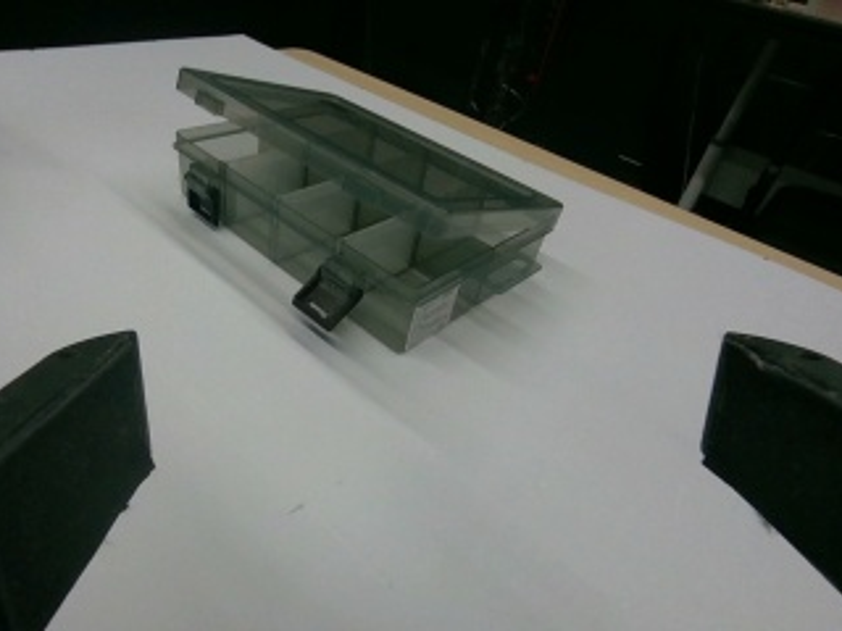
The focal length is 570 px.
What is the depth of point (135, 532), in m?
0.19
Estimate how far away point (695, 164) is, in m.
1.68
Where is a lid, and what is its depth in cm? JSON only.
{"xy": [343, 124], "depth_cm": 39.0}
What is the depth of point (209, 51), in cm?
60.6
